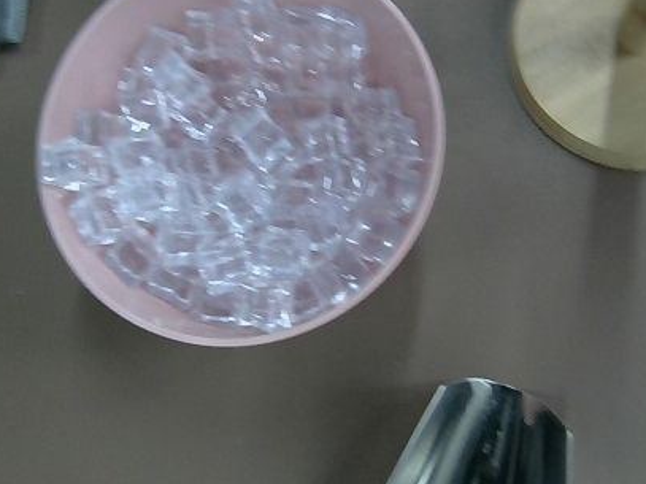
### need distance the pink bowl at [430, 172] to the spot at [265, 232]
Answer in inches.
about 3.8 inches

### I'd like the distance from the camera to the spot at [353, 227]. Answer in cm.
about 36.1 centimeters

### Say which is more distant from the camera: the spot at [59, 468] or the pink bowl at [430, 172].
the spot at [59, 468]

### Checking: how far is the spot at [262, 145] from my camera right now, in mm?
about 389 millimeters

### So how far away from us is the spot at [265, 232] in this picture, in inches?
about 14.9 inches

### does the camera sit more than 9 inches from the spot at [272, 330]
yep

